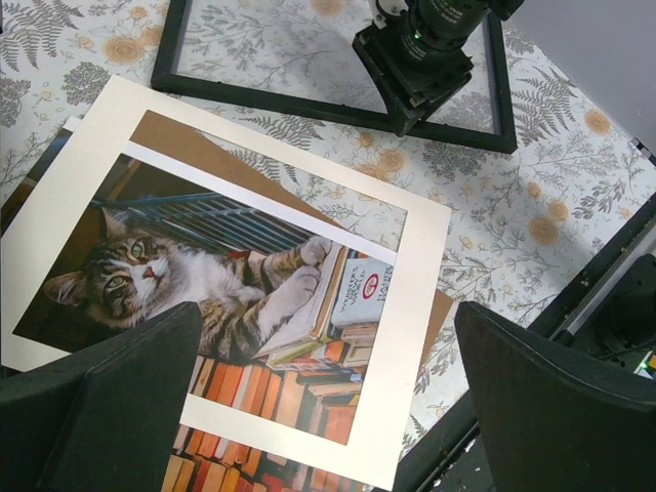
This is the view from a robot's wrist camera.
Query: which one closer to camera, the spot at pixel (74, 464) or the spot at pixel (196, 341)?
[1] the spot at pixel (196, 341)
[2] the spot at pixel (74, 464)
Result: 2
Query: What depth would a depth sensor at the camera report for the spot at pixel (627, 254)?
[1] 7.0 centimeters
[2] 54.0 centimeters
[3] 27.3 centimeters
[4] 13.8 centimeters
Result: 2
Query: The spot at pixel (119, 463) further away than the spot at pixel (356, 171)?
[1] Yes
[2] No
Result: 2
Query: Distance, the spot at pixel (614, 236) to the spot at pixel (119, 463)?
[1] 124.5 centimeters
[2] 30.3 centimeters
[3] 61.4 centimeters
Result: 3
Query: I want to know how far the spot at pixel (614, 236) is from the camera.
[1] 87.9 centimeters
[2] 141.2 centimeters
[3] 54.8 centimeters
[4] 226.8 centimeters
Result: 3
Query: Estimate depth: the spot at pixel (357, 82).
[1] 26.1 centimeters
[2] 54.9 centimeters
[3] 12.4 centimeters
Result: 2
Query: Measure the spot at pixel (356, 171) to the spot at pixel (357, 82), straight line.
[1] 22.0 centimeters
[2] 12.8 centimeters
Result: 2
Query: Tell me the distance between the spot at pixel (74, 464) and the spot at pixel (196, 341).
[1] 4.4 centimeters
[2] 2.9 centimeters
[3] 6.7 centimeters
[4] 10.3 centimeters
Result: 3
